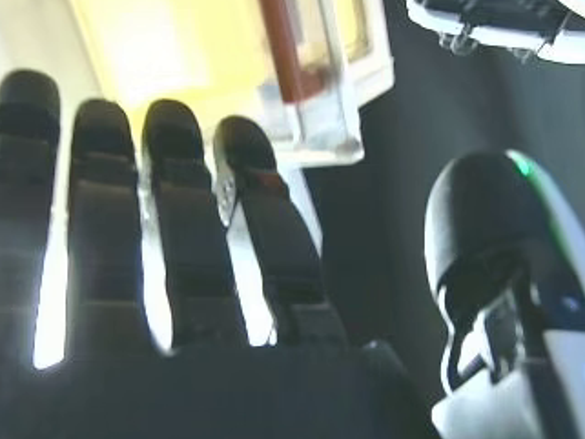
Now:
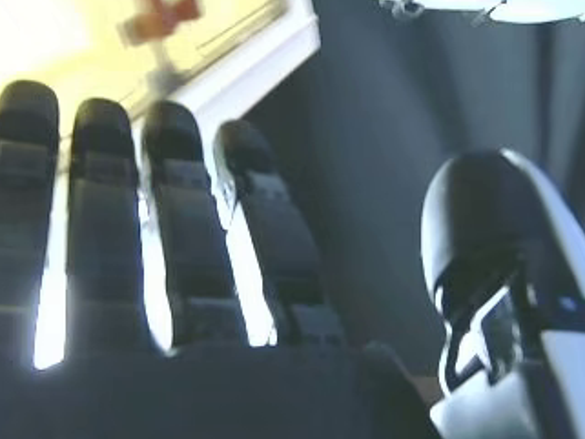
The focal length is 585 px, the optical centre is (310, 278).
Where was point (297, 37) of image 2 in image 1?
[376, 74]
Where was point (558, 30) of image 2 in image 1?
out of view
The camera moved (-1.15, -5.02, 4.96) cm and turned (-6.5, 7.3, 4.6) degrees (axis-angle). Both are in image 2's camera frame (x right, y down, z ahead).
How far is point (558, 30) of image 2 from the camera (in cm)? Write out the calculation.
Match in image 1: out of view, so can't triangulate
Estimated depth ≈ 66.3 cm
